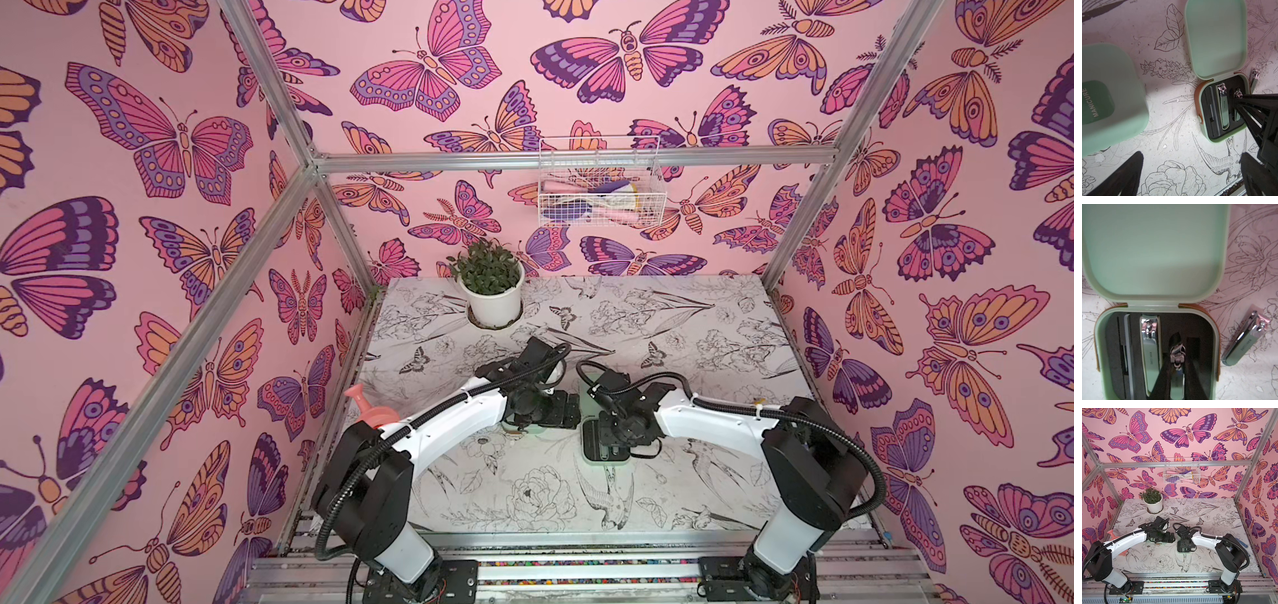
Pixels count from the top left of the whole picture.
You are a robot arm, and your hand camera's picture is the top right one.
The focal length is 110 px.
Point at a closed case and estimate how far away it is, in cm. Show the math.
Location: (1088, 136)
Edges: (1083, 45), (1097, 151)
Apparent span = sqrt((1097 - 1083)**2 + (151 - 45)**2) = 107 px
Actual span ~ 10.8 cm
Depth = focal length * actual span / apparent span = 110 * 10.8 / 107 = 11.1 cm
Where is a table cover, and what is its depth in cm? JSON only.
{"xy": [1159, 42], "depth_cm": 16.0}
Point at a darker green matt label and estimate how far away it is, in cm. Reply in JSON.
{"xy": [1088, 101], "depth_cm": 11.8}
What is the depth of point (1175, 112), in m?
0.184
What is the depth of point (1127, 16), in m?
0.142
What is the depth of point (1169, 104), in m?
0.178
